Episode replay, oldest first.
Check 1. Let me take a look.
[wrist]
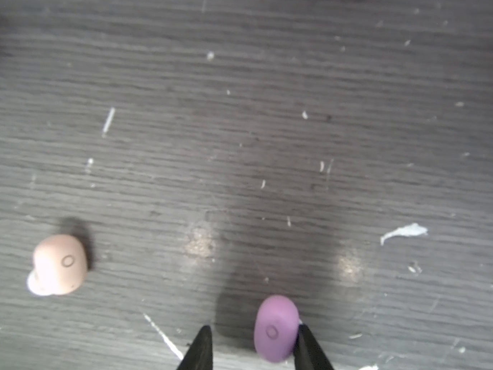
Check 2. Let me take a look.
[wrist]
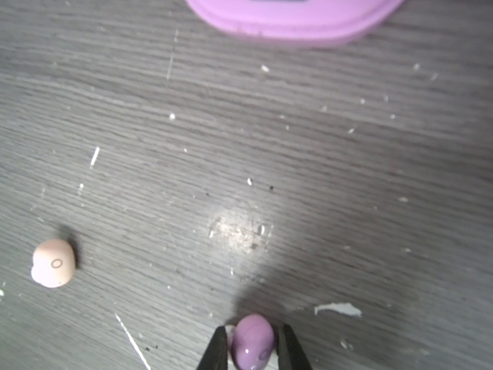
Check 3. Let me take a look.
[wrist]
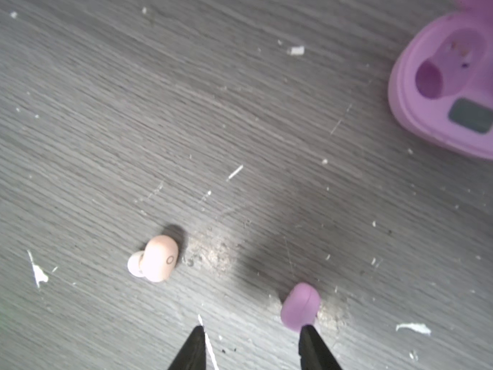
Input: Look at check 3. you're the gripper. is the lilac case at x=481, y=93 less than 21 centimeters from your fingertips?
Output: Yes.
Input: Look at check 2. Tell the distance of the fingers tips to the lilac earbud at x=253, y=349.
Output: I'd put it at 0.6 centimeters.
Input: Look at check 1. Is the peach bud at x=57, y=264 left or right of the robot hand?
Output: Should be left.
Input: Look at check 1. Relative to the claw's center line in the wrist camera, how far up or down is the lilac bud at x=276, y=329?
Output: Target offset 0.9 centimeters up.
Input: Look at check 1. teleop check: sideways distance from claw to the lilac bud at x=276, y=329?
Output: 0.9 centimeters right.
